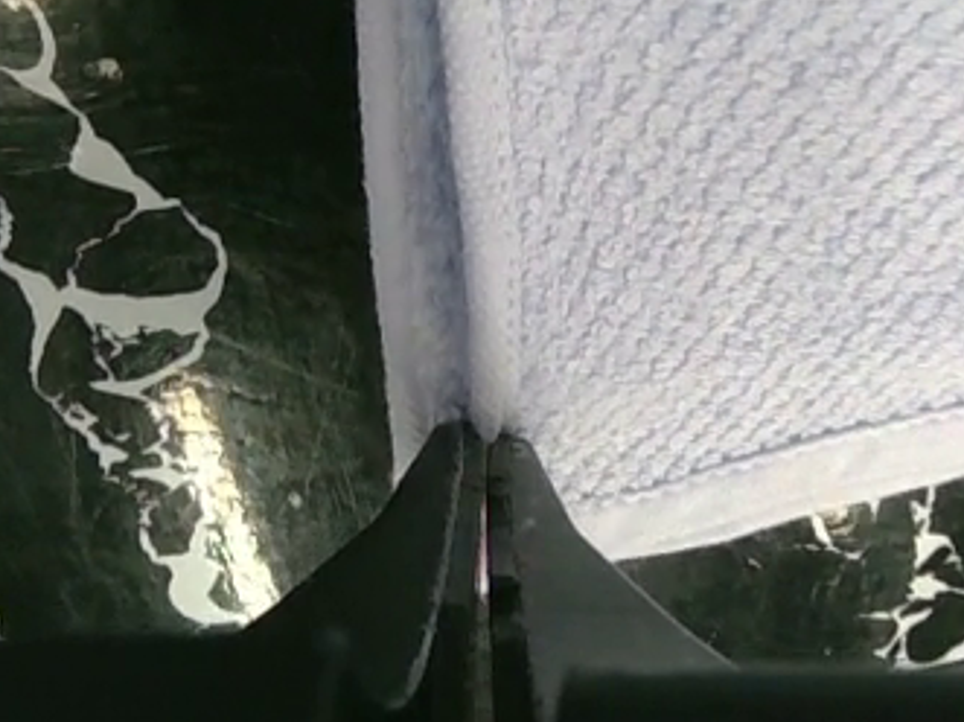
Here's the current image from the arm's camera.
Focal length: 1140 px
What distance is the light blue bear-face towel at 895,10 from the robot's fingertips? The gap is 0.075 meters.
